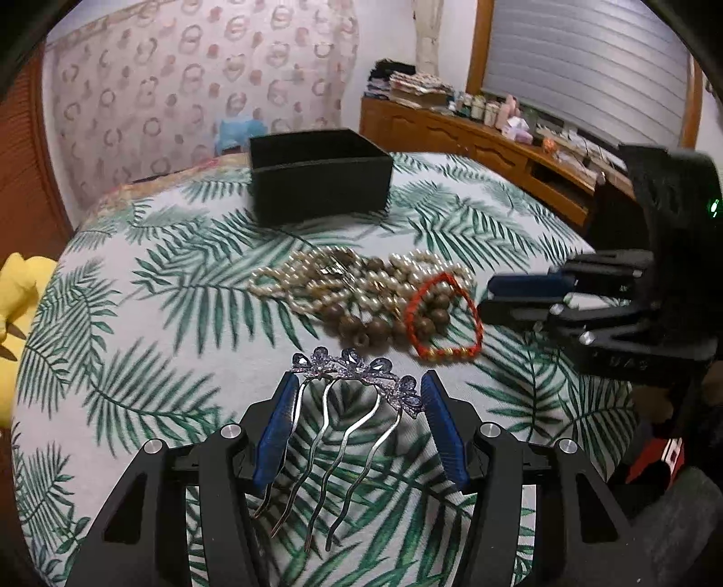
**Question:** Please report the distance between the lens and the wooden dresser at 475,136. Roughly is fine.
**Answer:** around 1.17 meters

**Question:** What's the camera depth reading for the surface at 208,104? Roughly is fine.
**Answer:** around 1.33 meters

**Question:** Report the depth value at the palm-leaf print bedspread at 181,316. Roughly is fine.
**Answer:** around 0.16 meters

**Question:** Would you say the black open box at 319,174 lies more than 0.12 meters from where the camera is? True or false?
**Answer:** true

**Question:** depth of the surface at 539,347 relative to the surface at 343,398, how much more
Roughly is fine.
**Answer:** around 0.03 meters

